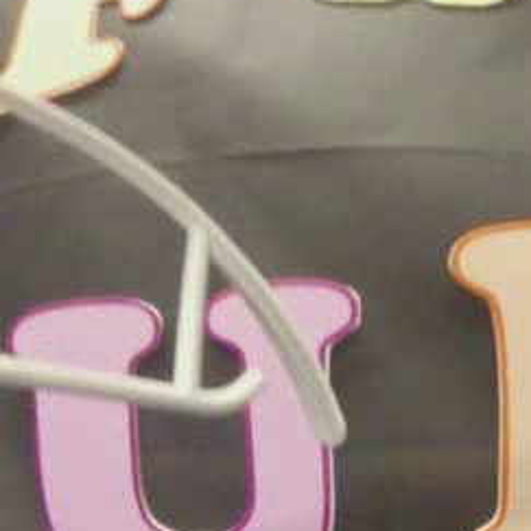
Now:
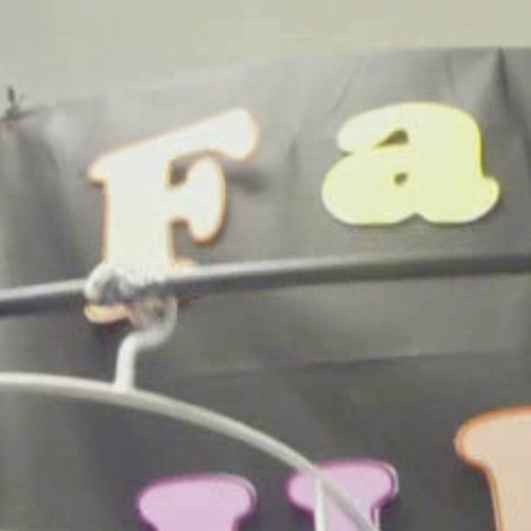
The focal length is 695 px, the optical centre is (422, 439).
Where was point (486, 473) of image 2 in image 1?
[489, 305]
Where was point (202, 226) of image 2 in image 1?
[136, 2]
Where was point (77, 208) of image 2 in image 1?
out of view
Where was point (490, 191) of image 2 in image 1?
out of view
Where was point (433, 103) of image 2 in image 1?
out of view
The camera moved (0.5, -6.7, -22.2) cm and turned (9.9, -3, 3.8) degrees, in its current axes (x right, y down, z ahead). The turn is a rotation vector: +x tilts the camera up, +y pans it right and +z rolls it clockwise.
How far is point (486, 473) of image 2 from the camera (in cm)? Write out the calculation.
Match in image 1: (489, 305)
Lens distortion: too large to triangulate
Depth ≈ 75.9 cm
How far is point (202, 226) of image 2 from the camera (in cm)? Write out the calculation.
Match in image 1: (136, 2)
Lens distortion: too large to triangulate
Depth ≈ 85.5 cm
